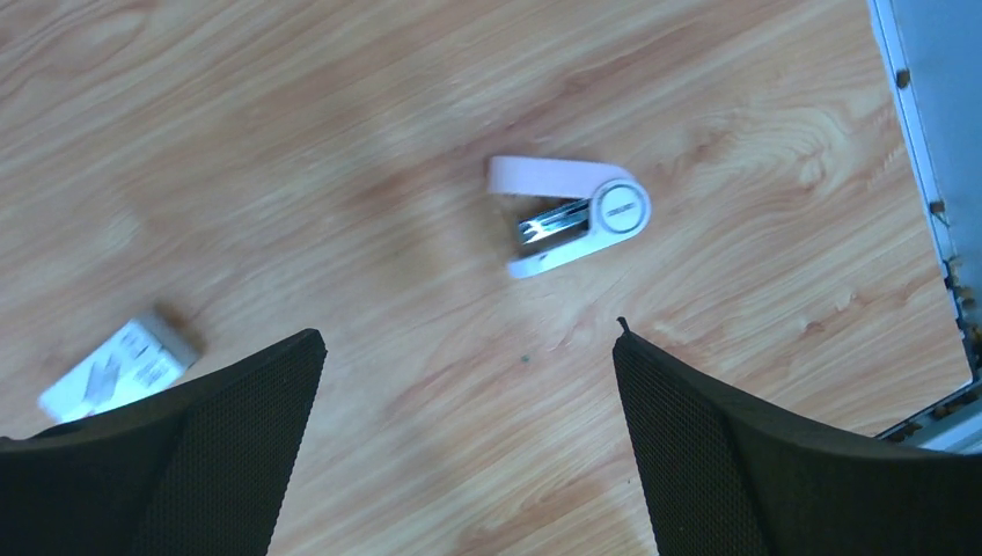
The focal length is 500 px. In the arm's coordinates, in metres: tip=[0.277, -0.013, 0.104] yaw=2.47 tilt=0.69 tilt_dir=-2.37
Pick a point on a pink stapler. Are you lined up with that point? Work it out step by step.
Pink stapler: pixel (605, 214)
Going straight down, the gripper lands at: (453, 281)
Offset right in the image ≈ 0.064 m
Offset up in the image ≈ 0.033 m
Image right, in the arm's axes = (cos(yaw), sin(yaw)) = (cos(2.47), sin(2.47)) = (-0.783, 0.622)
Image up, in the arm's axes = (-sin(yaw), cos(yaw)) = (-0.622, -0.783)
Move = offset right × image right + offset up × image up = 0.064 × (-0.783, 0.622) + 0.033 × (-0.622, -0.783) = (-0.071, 0.014) m
New position = tip + move = (0.277, -0.013) + (-0.071, 0.014) = (0.206, 0.001) m
Distance to move = √((-0.071)² + 0.014²) = 0.072 m
Lined up (within 0.02 m)? 0.072 ≥ 0.02, so no
